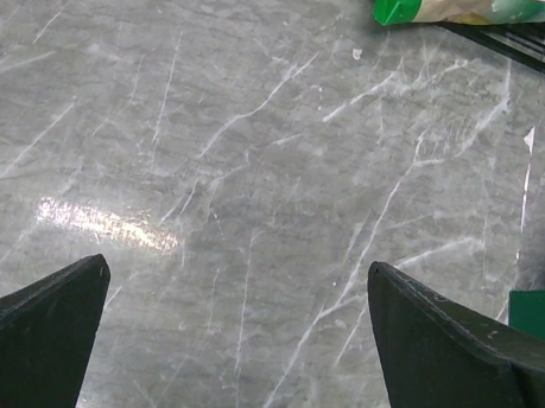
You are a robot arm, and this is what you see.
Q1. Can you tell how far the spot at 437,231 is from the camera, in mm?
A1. Looks like 379 mm.

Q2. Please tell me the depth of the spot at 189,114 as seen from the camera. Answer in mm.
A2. The spot at 189,114 sits about 339 mm away.

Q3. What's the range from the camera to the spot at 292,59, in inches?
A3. Depth: 14.6 in.

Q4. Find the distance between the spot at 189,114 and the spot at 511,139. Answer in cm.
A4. I get 28.2 cm.

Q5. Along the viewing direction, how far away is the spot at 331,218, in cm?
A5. Around 35.6 cm.

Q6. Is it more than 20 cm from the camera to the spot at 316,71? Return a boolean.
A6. true

